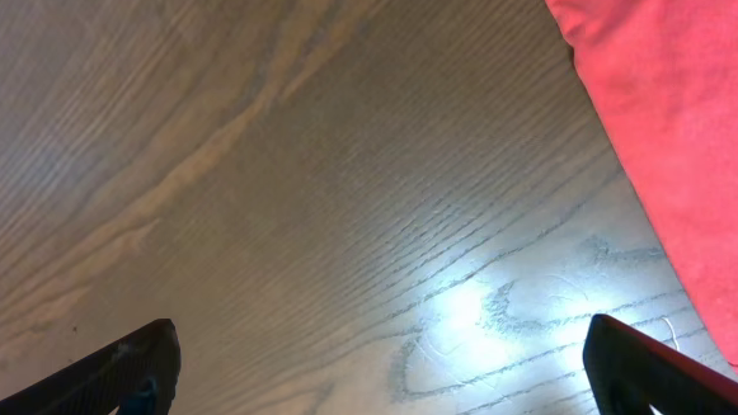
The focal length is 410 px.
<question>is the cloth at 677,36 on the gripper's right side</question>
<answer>Yep</answer>
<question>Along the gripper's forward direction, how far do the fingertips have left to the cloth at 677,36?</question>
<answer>Approximately 0.145 m</answer>
